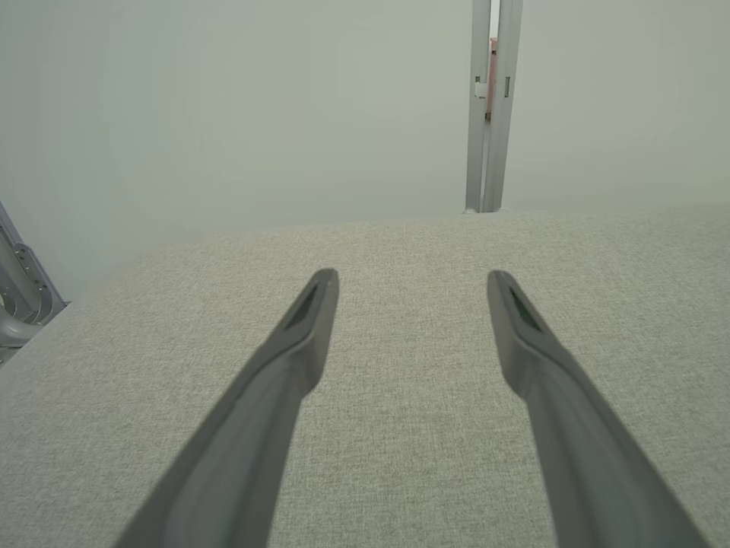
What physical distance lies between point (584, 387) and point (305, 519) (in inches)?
6.98

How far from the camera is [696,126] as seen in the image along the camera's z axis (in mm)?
656

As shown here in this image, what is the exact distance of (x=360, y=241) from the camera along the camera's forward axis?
16.68 inches

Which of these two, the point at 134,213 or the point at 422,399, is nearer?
the point at 422,399

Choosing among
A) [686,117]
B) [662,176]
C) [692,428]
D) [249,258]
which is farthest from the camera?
[662,176]

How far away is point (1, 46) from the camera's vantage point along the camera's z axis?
2.139ft

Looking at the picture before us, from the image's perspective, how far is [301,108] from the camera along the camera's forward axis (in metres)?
0.695

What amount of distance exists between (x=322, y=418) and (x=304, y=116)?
0.611m

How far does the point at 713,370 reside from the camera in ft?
0.735

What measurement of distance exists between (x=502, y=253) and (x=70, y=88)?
0.811 metres

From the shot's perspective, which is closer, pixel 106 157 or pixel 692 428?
pixel 692 428

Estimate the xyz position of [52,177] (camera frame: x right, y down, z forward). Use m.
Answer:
(-0.633, -0.196, 0.785)

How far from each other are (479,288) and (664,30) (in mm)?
664

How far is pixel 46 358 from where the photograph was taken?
12.83 inches

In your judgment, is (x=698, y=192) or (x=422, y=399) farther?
(x=698, y=192)

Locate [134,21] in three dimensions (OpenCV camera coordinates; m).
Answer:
(-0.386, -0.424, 0.629)

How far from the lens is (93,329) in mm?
350

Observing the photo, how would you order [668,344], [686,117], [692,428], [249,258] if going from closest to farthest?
[692,428] → [668,344] → [249,258] → [686,117]

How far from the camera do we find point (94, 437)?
0.248m

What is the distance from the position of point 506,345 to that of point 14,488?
29.6 cm

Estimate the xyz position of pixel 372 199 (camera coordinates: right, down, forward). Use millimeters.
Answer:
(18, -158, 787)

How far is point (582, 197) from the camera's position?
0.751 metres

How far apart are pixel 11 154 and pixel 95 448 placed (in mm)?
818
